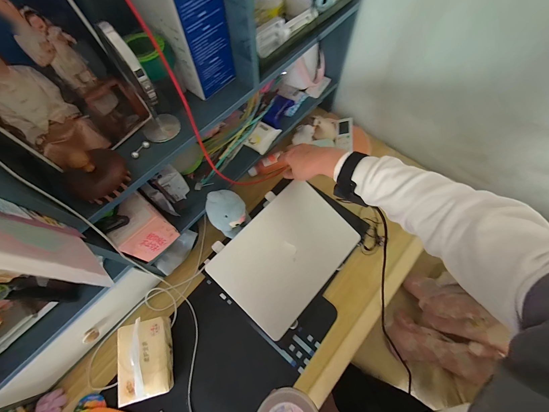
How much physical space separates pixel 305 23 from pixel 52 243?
501 millimetres

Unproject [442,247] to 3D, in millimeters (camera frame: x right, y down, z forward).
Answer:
(197, 48, 270)

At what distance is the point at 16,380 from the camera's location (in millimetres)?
404

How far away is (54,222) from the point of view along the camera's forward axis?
10.06 inches

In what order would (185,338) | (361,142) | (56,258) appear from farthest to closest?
(361,142) → (185,338) → (56,258)

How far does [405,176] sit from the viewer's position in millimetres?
312

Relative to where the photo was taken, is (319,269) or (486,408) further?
(319,269)

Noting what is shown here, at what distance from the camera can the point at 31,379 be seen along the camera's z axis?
0.430 metres

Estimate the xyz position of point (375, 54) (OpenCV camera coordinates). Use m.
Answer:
(0.241, -0.361, 0.549)

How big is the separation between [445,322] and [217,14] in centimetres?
79.1

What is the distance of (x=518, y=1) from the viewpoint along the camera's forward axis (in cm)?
36.5

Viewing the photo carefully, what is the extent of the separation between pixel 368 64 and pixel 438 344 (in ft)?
2.411

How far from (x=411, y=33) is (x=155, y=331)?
79.8 cm

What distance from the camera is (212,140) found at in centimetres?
56.1

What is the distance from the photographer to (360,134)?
706 mm

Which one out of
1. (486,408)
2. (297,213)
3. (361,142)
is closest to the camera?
(486,408)

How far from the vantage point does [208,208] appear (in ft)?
1.592

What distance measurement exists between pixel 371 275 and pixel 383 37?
0.545 m

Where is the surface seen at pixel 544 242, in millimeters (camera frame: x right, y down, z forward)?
(218, 29, 186)

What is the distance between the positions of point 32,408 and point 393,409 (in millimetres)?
678

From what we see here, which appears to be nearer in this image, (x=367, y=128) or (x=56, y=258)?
(x=56, y=258)

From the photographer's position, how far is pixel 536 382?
0.149 meters

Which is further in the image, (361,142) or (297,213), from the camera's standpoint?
(361,142)
